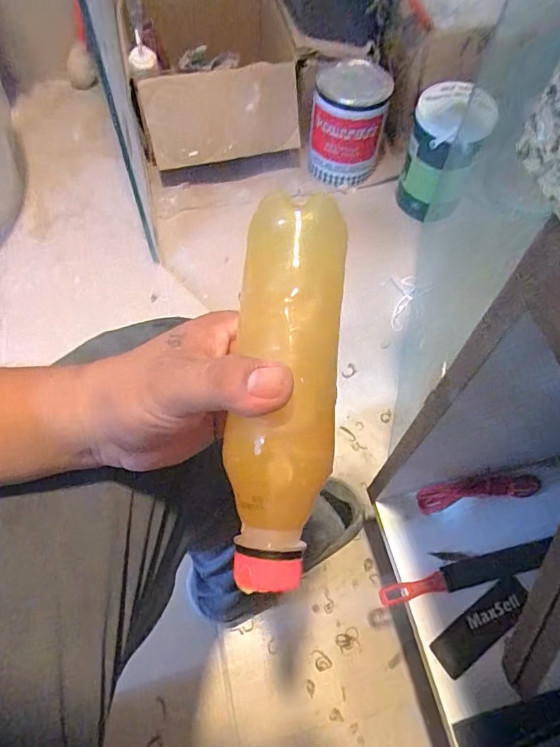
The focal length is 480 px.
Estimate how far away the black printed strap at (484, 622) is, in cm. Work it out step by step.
Opposite edges: (441, 665), (524, 587)
True size ≈ 13.0 cm
Apparent size = √((524 − 441)² + (665 − 587)²) = 114 px
Depth = focal length × true size / apparent size = 480 × 13.0 / 114 = 54.7 cm
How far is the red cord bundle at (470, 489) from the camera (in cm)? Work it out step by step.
Opposite edges: (416, 501), (540, 480)
True size ≈ 15.8 cm
Apparent size = √((540 − 416)² + (501 − 480)²) = 126 px
Depth = focal length × true size / apparent size = 480 × 15.8 / 126 = 60.2 cm
